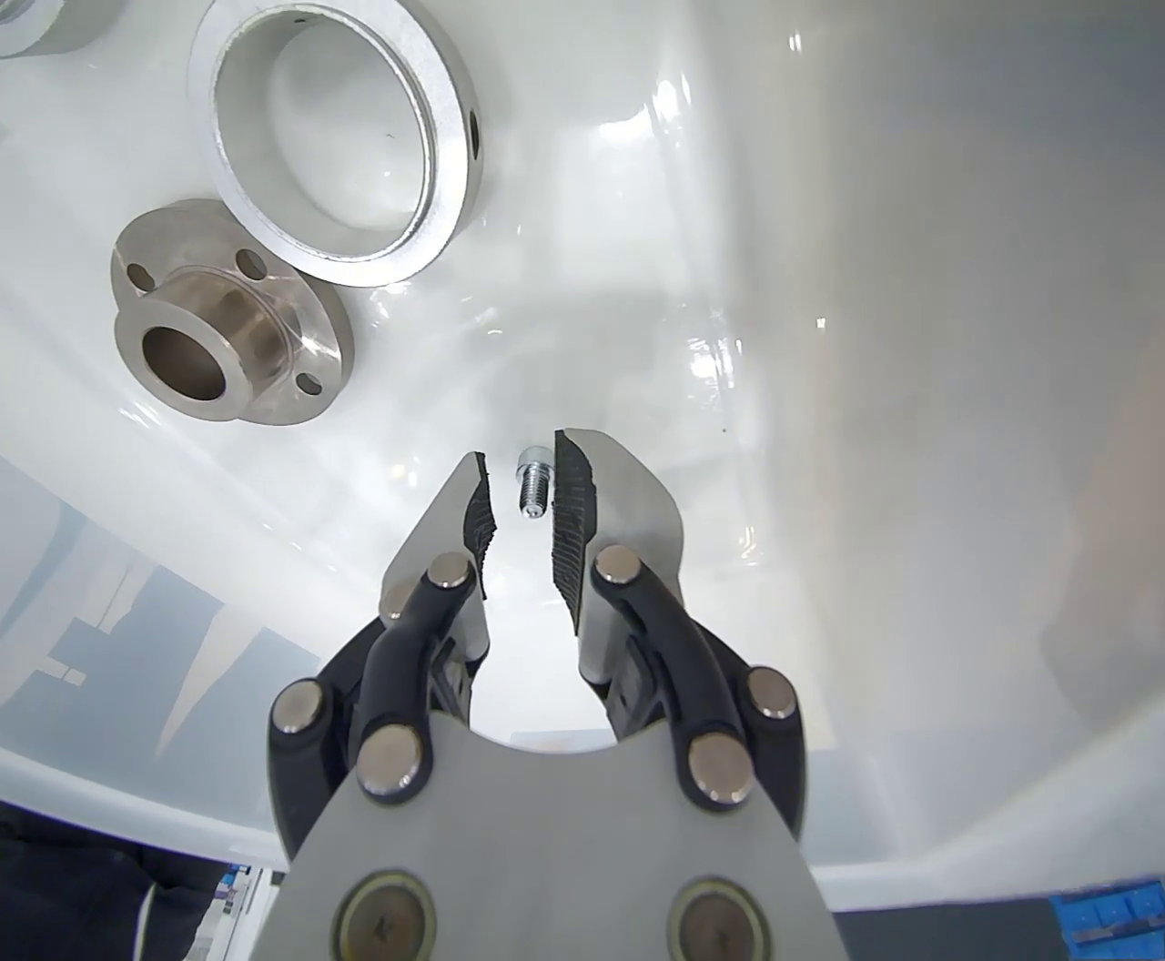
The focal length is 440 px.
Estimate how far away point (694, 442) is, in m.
0.13
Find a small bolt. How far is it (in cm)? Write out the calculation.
Pixel: (532, 487)
Opposite edges: (528, 517), (538, 446)
Size in the image = sqrt((538 - 528)^2 + (517 - 446)^2) = 72 px
Actual size ≈ 2.3 cm
Distance = focal length * actual size / size in the image = 440 * 2.3 / 72 = 14.1 cm
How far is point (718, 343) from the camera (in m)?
0.11
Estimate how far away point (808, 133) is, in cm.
7.3
